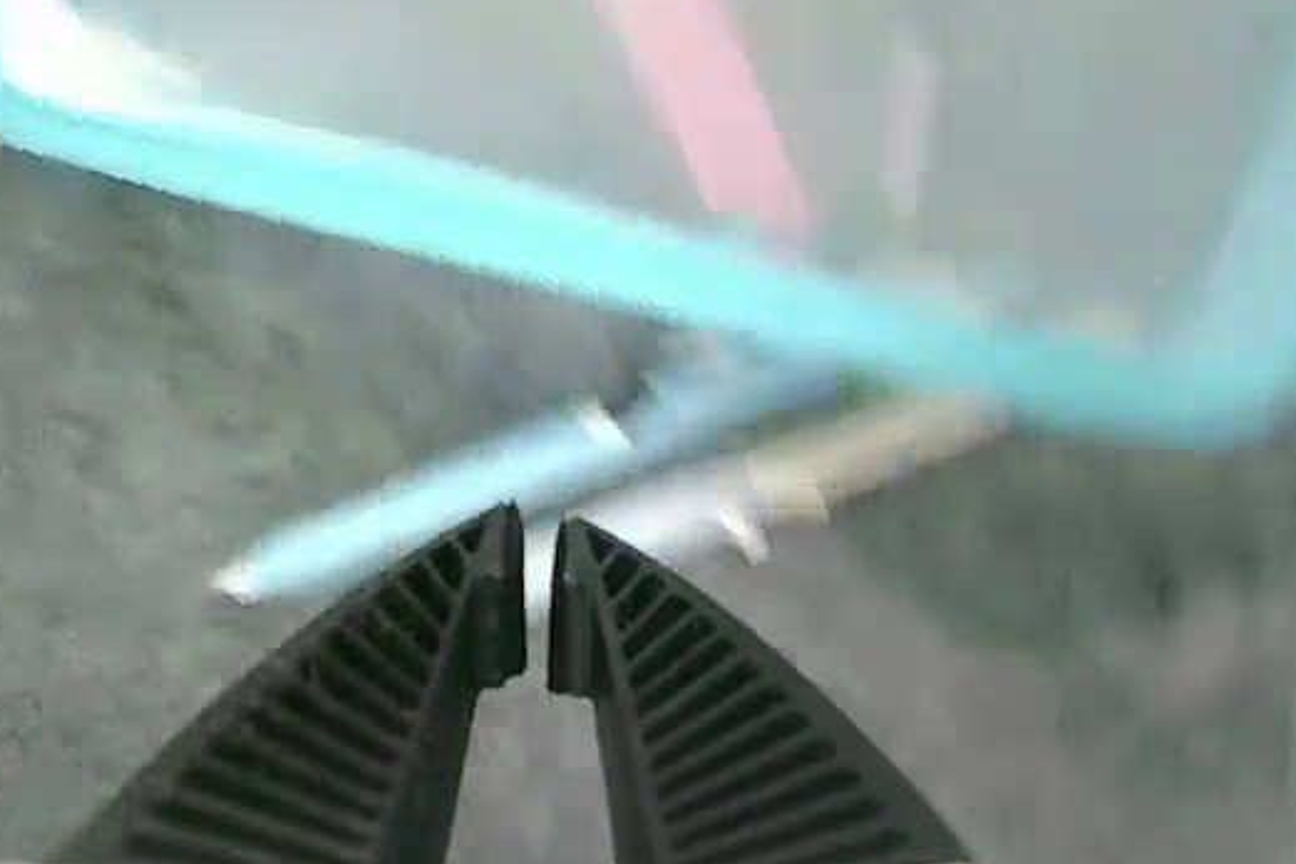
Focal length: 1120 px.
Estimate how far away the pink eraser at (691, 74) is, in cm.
19.5
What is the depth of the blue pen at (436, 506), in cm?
20.0
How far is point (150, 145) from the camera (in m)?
0.188
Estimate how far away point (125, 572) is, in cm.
19.9
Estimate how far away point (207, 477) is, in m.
0.197
